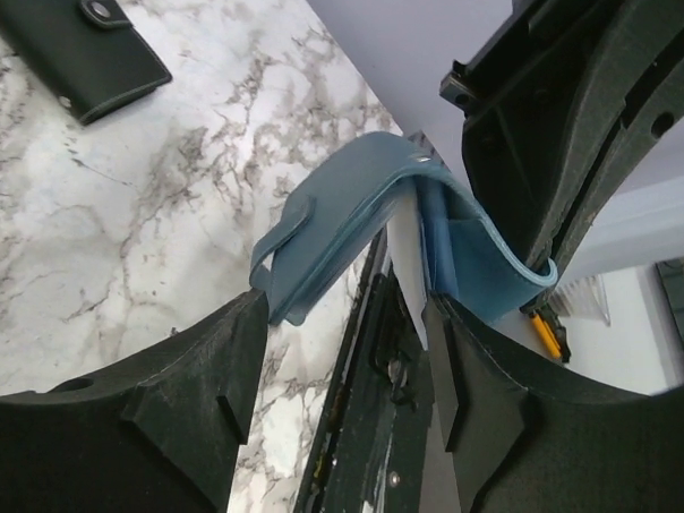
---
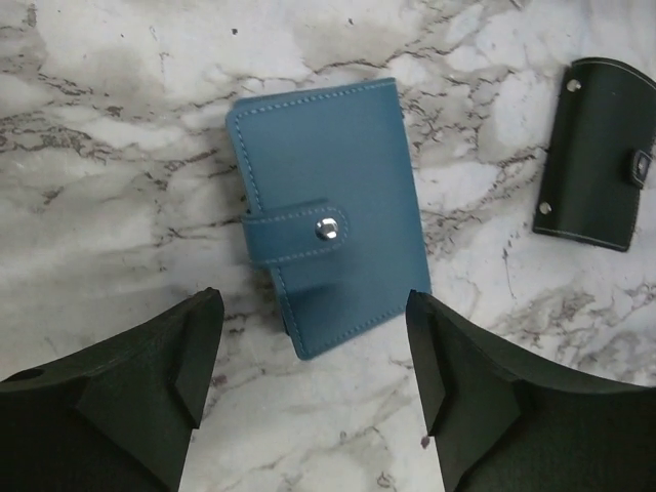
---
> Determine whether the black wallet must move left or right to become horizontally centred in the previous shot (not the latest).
right
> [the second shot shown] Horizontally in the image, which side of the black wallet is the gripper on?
left
